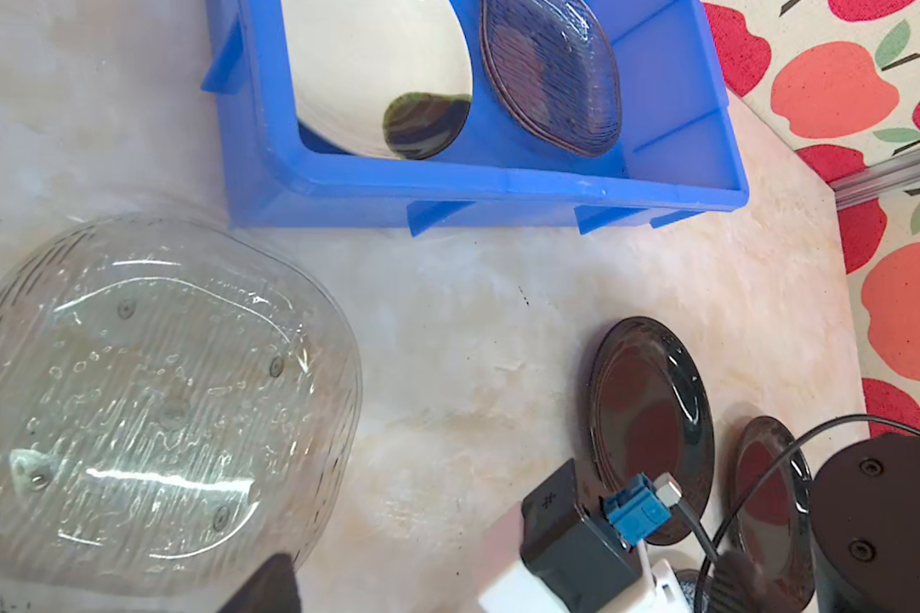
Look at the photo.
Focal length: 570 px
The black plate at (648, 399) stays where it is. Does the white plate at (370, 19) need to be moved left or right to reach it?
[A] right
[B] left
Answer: A
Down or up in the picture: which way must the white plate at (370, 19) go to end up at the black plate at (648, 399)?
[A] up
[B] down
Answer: B
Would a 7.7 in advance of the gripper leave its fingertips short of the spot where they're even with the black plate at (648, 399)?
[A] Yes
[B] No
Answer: A
